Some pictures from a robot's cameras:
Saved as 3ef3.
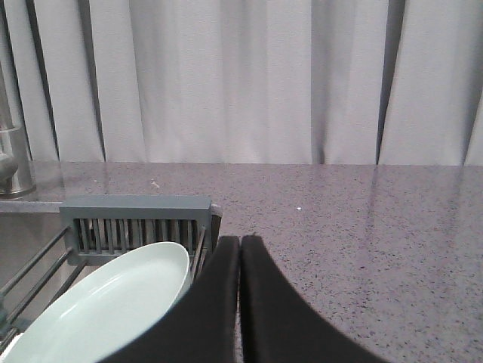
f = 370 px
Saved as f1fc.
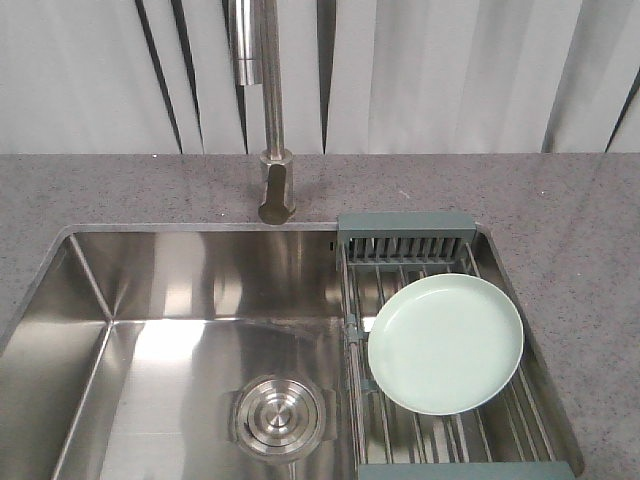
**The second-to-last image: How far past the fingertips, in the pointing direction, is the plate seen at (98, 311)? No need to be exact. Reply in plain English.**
The approach depth from the fingertips to the plate seen at (98, 311) is about 7 inches.

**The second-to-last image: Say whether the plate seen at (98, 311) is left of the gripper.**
Yes

